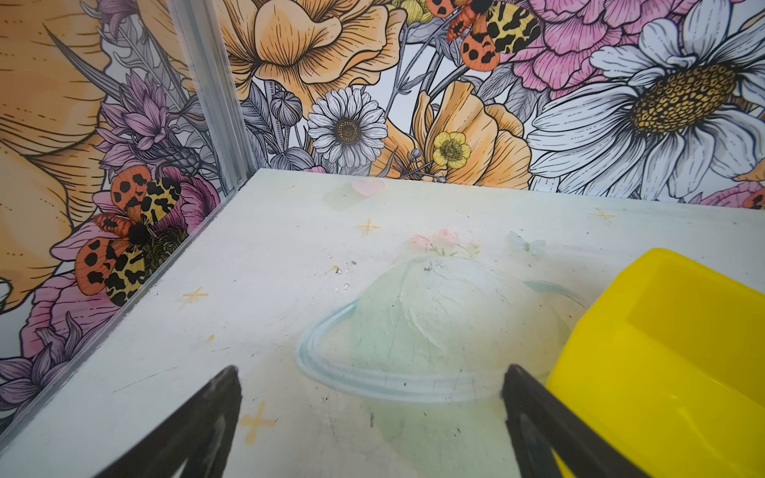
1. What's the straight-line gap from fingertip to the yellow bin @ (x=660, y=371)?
approx 0.264 meters
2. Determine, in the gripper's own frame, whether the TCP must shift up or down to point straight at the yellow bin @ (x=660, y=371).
down
